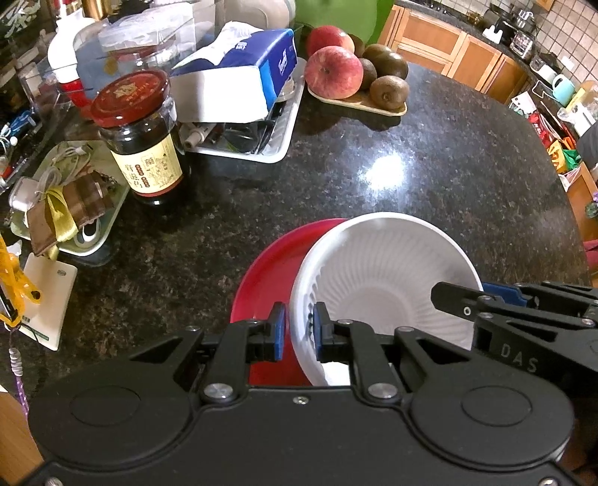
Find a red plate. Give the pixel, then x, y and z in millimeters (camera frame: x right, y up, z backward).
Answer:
(269,269), at (-26, -21, -226)

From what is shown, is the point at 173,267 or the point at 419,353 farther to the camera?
the point at 173,267

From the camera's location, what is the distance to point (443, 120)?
16.29 inches

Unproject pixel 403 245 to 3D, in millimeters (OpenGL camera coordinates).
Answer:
(72, -1, -190)

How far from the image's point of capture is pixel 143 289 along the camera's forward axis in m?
0.231

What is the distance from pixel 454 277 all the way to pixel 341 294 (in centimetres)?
8.3

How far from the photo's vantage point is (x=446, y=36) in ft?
5.713

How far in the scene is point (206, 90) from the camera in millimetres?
235

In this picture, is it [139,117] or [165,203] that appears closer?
[139,117]

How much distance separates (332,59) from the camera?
0.311 meters

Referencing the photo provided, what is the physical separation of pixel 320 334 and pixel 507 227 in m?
0.369

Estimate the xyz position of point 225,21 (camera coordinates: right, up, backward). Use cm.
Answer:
(-13.4, 39.1, -36.1)

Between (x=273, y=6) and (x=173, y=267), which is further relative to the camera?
(x=273, y=6)

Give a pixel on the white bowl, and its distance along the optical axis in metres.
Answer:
(381,284), 0.205 metres

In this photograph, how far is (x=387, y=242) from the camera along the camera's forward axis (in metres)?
0.190

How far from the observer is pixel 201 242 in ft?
0.854

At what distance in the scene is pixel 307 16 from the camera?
0.460 m

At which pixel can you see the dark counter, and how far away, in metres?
(430, 157), 0.359 metres

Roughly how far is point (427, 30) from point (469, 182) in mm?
2456

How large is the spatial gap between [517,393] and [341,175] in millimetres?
296
